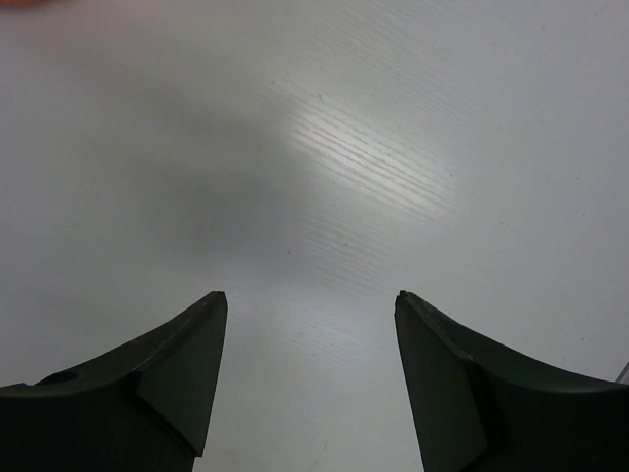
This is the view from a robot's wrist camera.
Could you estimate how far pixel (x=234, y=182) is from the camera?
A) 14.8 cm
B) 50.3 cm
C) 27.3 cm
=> C) 27.3 cm
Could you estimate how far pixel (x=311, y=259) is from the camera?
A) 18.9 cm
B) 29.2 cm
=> B) 29.2 cm
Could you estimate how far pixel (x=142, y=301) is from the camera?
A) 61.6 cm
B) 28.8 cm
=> B) 28.8 cm
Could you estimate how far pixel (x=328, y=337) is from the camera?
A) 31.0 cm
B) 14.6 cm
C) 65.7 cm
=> A) 31.0 cm
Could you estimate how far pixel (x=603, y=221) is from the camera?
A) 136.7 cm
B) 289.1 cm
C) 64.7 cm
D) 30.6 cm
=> D) 30.6 cm
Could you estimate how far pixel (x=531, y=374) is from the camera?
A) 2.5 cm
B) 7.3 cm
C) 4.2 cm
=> B) 7.3 cm
